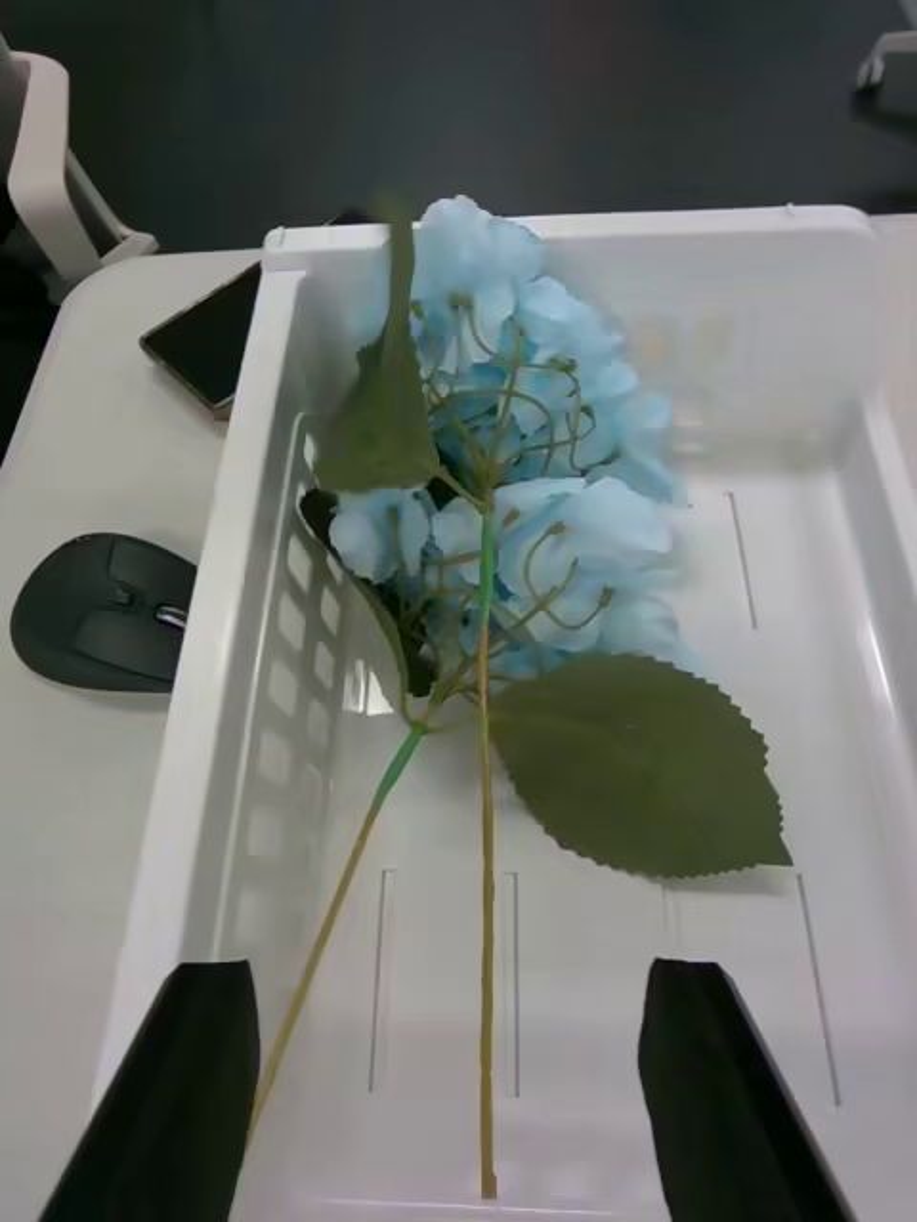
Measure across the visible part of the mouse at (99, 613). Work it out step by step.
Actual size ≈ 7.1 cm
Endpoints: (84, 687), (115, 536)
Size in pixels = √((115 − 84)² + (687 − 536)²) = 154 px
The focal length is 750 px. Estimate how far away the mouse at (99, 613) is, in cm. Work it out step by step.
Depth = focal length × actual size / size in pixels = 750 × 7.1 / 154 = 34.6 cm
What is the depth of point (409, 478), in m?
0.26
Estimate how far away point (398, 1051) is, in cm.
26.8
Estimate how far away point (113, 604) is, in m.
0.33
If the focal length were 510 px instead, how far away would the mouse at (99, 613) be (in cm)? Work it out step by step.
Depth = focal length × actual size / size in pixels = 510 × 7.1 / 154 = 23.5 cm
